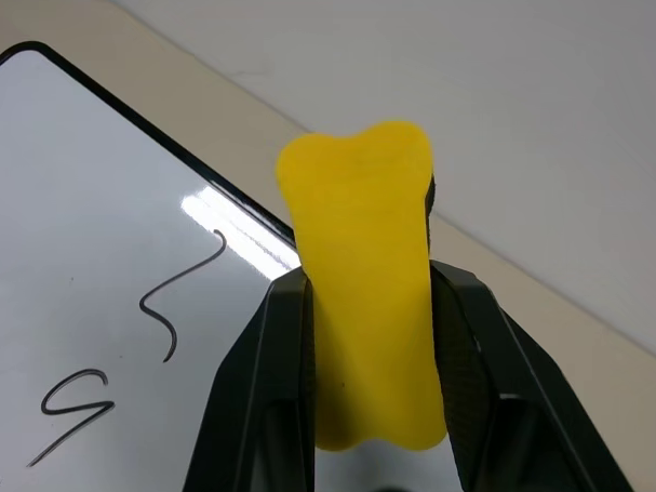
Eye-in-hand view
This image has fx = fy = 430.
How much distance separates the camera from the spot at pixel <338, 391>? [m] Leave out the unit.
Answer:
0.089
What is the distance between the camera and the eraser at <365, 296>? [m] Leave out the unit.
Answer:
0.089
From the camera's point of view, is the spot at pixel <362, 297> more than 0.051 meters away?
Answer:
yes
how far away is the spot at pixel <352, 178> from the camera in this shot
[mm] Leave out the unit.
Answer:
90
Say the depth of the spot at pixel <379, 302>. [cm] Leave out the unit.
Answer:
8.8
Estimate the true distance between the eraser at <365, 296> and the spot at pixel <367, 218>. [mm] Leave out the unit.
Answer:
16
